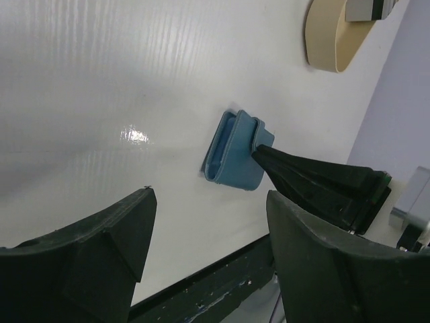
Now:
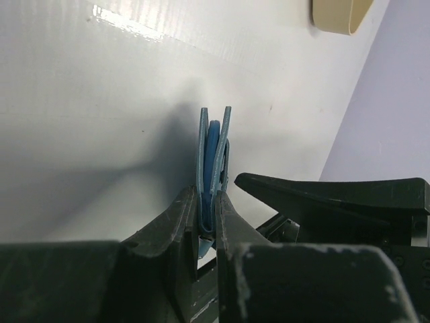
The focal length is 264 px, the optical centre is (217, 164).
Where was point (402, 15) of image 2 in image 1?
[413, 38]
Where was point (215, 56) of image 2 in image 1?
[223, 100]
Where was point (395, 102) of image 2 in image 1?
[408, 120]
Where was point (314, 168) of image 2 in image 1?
hidden
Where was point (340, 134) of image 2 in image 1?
[355, 150]
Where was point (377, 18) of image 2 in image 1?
[386, 44]
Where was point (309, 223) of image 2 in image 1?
moved
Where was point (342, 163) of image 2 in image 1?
hidden
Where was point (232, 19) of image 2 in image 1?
[235, 74]
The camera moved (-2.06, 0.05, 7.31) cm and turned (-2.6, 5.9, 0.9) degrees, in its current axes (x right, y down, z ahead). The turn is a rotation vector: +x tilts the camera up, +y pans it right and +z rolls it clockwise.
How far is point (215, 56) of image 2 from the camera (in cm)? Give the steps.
Same point in image 1: (223, 100)
Lens distortion: small
Corrected for the turn = (223, 100) rotated by (2.6, -5.9, -0.9) degrees = (195, 87)
Parallax in y = 87 − 56 = 31 px
Pixels from centre = 87 − 164 = -77 px
Depth = (focal length × move down − pixels from centre × move ahead) ÷ parallax = (264 × 0.05 − (-77) × 7.31) ÷ 31 = (13.2 − (-562.87)) ÷ 31 = 576.07 ÷ 31 = 18.6 cm
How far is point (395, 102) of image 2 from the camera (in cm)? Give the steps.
Same point in image 1: (408, 120)
Lens distortion: small
Corrected for the turn = (408, 120) rotated by (2.6, -5.9, -0.9) degrees = (370, 108)
Parallax in x = 370 − 395 = -25 px
Pixels from centre = 370 − 217 = 153 px
Depth = (focal length × move right − pixels from centre × move ahead) ÷ parallax = (264 × (-2.06) − 153 × 7.31) ÷ (-25) = (-543.84 − 1118.43) ÷ (-25) = -1662.27 ÷ (-25) = 66.5 cm
